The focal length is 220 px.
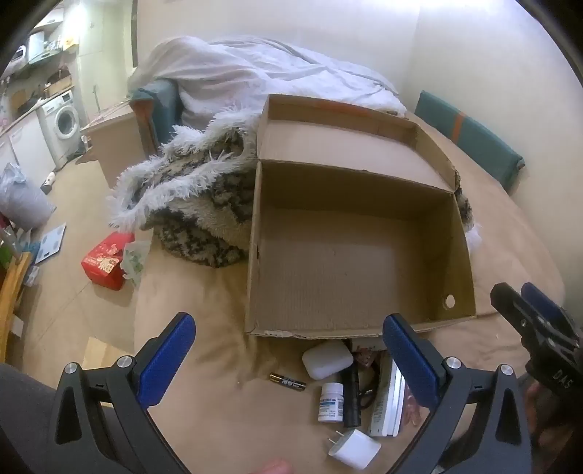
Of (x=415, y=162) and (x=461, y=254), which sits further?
(x=415, y=162)

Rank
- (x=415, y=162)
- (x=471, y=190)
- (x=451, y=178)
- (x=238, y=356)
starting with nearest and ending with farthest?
(x=238, y=356) < (x=451, y=178) < (x=415, y=162) < (x=471, y=190)

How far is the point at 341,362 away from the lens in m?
0.229

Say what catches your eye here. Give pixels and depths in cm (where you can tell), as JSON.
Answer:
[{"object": "white pill bottle", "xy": [330, 401], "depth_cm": 19.7}, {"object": "black flashlight", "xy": [353, 398], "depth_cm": 20.4}, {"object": "white duvet", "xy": [255, 77], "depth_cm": 42.2}, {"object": "scale", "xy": [51, 242]}, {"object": "washing machine", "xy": [59, 125]}, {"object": "black battery", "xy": [288, 382], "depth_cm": 22.4}]

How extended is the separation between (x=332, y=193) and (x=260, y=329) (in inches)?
7.85

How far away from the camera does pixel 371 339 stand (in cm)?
23.6

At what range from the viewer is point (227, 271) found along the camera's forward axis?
12.29 inches

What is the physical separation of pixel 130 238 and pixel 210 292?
77.2 centimetres

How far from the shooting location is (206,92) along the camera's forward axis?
1.404ft

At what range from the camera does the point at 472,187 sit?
626 mm

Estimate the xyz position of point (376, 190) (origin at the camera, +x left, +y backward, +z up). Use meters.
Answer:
(-0.114, -0.274, 0.076)

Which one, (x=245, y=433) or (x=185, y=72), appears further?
(x=185, y=72)

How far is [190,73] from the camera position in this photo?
393 millimetres

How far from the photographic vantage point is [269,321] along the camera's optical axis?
274 mm

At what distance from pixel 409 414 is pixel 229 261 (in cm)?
33.1

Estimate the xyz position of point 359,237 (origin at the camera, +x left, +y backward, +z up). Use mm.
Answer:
(-107, -331, 16)

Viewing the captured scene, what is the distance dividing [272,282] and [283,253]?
0.044 m

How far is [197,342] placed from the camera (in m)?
0.242
